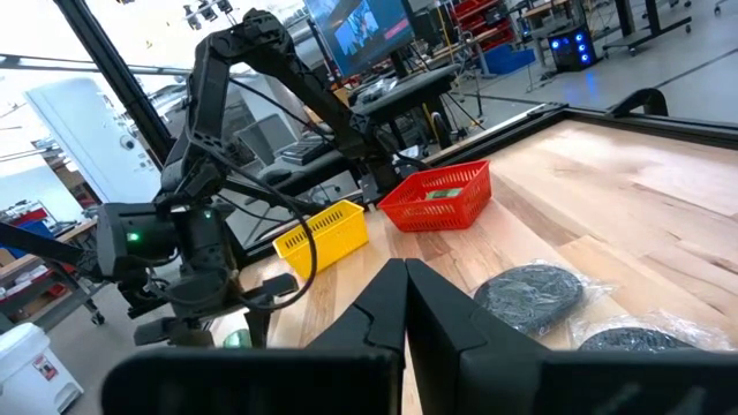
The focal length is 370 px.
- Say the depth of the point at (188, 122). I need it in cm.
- 48cm
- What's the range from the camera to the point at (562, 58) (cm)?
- 368cm
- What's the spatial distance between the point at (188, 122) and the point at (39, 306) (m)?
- 3.75m
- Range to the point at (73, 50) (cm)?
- 279cm
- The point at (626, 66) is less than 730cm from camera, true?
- yes
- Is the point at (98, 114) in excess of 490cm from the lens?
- no
